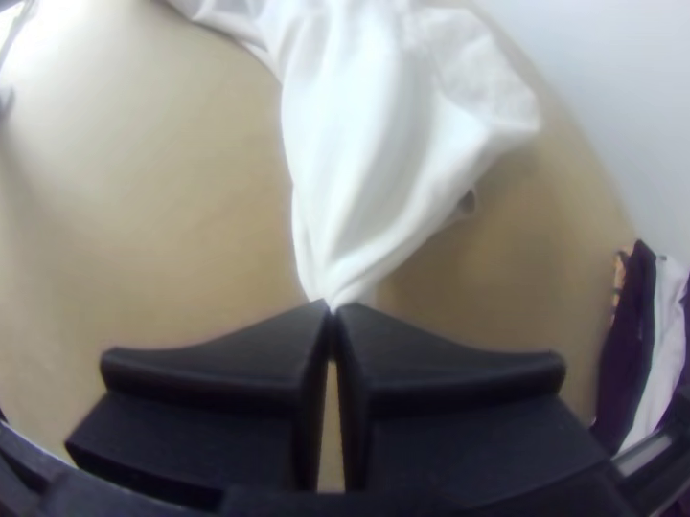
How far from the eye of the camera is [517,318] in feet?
0.763

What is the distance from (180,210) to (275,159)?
0.237ft

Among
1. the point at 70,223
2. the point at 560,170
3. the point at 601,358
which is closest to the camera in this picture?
the point at 70,223

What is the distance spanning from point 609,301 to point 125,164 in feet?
1.555

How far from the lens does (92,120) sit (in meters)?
0.173

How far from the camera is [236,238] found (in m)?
0.186

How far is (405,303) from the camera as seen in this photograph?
20.7 centimetres

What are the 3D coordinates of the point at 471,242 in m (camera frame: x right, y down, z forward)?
(0.097, -0.010, 0.241)

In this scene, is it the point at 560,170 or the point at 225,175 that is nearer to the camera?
the point at 225,175

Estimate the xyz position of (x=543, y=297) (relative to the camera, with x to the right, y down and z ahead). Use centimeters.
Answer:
(17.3, 3.9, 25.0)

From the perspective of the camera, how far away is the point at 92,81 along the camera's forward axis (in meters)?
0.180

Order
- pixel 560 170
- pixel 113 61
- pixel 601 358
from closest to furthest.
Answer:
pixel 113 61
pixel 601 358
pixel 560 170

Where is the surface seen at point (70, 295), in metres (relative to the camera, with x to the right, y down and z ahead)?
(-0.158, 0.028, 0.141)

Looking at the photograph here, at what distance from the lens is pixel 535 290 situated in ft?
0.816

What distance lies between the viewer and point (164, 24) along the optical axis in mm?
220

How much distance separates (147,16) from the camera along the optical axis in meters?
0.217

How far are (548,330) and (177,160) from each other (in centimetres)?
31.6

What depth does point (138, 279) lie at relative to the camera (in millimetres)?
160

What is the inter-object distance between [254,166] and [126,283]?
111mm

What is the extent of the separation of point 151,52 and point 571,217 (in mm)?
454

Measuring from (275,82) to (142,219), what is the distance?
0.468ft

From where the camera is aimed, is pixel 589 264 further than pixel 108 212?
Yes
